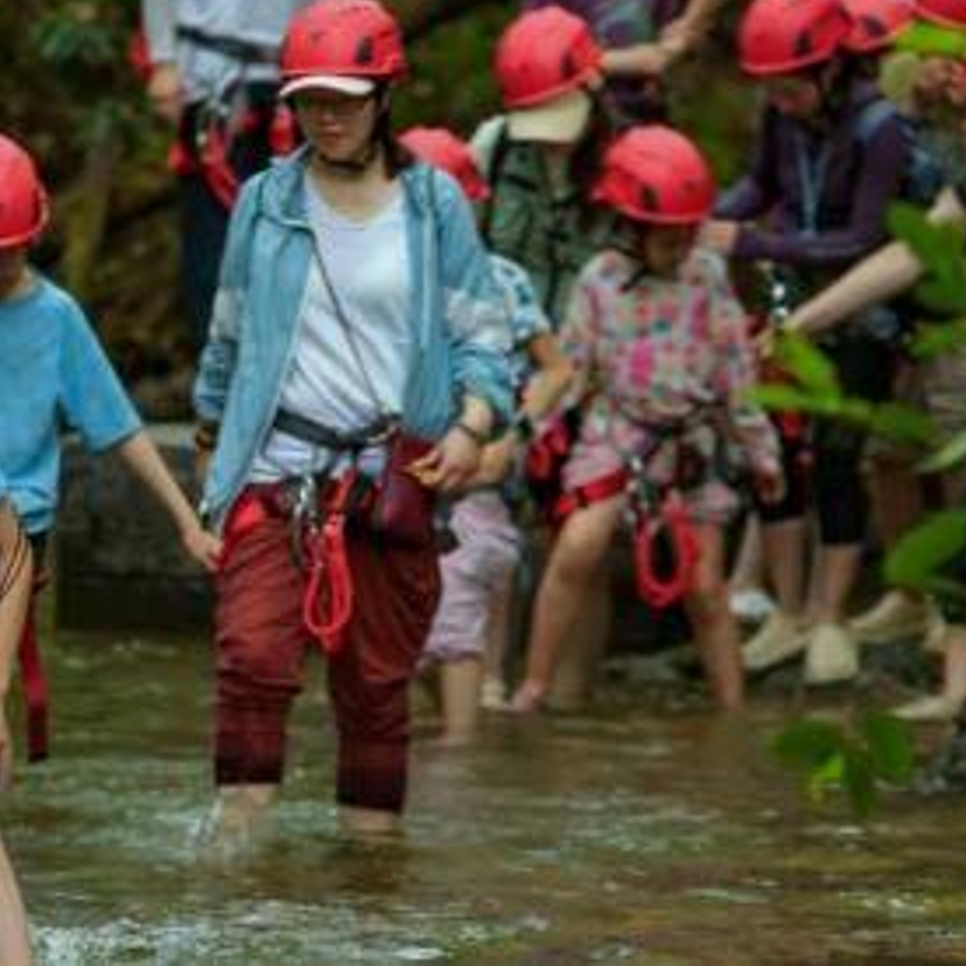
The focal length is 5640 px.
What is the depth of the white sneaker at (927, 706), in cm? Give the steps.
Opposite edges: (893, 710), (961, 707)
Real span across the view: about 18.3 cm
Apparent span = sqrt((961 - 893)^2 + (710 - 707)^2) = 68 px
Depth = focal length * real span / apparent span = 5640 * 18.3 / 68 = 1517.8 cm
